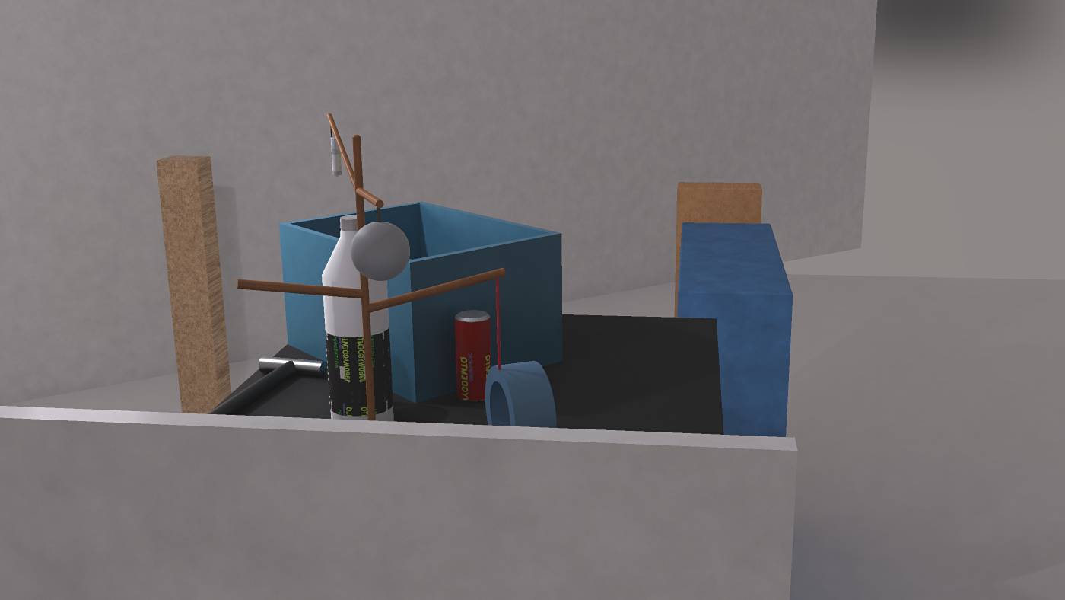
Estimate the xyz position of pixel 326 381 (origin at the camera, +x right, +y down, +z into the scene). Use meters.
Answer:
(-0.333, 0.131, 1.821)

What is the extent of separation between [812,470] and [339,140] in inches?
109.48

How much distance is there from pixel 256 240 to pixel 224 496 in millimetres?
4204

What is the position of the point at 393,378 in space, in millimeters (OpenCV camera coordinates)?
(-216, 123, 1755)

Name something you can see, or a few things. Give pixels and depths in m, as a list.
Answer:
- bottle (351,337): 1.526 m

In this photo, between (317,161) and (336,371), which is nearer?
(336,371)

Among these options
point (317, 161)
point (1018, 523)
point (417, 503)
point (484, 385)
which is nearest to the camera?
point (417, 503)

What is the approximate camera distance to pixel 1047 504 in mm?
3427

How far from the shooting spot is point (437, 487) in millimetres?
684

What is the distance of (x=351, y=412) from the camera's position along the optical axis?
1555mm

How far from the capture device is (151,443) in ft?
2.31

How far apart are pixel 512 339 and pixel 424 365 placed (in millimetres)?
172

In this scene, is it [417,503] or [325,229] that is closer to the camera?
[417,503]

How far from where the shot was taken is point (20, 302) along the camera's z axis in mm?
4332

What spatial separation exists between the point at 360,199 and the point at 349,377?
1.437 feet

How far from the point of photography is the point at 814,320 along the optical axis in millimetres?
5344

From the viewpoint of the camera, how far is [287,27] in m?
4.65

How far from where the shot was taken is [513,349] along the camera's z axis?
1826 millimetres
